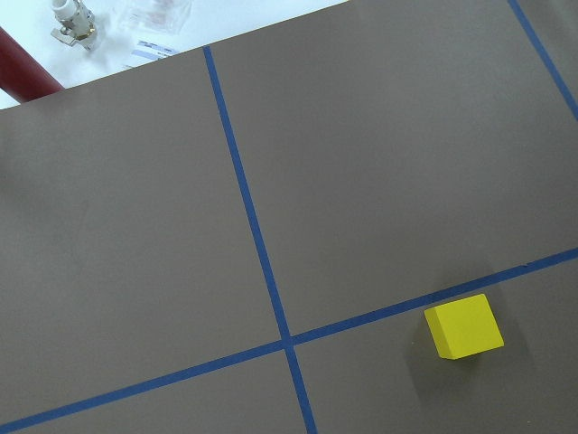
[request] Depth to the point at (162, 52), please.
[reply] 686 mm
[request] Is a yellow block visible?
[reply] Yes
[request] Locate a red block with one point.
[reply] I don't see the red block anywhere in the frame.
